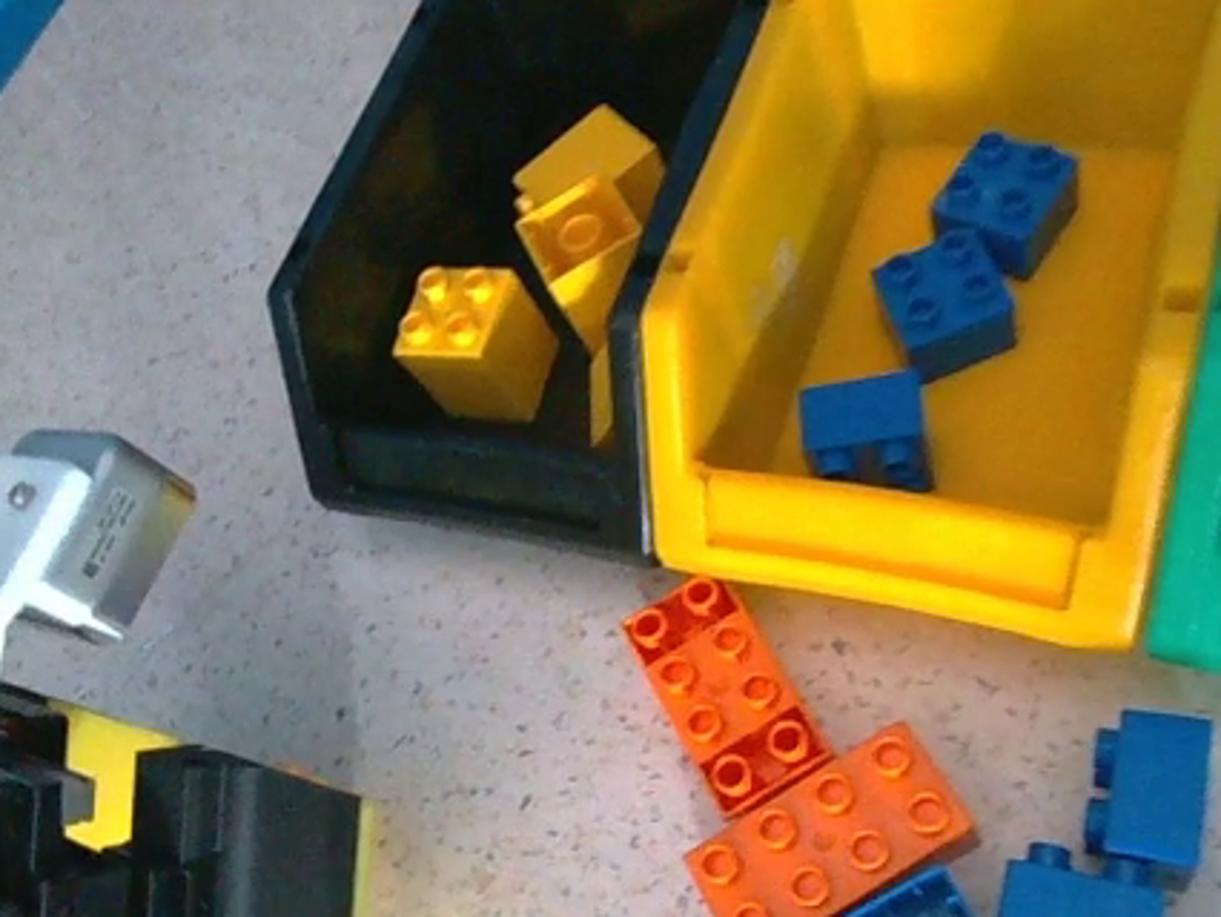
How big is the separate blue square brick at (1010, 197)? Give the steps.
Actual size ≈ 3.4 cm
Edge pixels: (958, 166), (1061, 228)
Apparent size = sqrt((1061 - 958)^2 + (228 - 166)^2) = 120 px
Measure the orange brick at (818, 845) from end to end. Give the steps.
Actual size ≈ 6.2 cm
Edge pixels: (709, 903), (943, 780)
Apparent size = sqrt((943 - 709)^2 + (903 - 780)^2) = 264 px
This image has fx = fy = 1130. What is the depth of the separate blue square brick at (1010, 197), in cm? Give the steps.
Depth = focal length * actual size / apparent size = 1130 * 3.4 / 120 = 32.0 cm
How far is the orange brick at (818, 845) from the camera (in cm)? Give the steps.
Depth = focal length * actual size / apparent size = 1130 * 6.2 / 264 = 26.5 cm
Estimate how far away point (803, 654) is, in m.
0.31
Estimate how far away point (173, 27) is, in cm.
54.4
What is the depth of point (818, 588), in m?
0.28
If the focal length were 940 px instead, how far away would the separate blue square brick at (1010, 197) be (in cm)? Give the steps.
Depth = focal length * actual size / apparent size = 940 * 3.4 / 120 = 26.6 cm
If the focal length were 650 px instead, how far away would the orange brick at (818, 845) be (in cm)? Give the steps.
Depth = focal length * actual size / apparent size = 650 * 6.2 / 264 = 15.3 cm
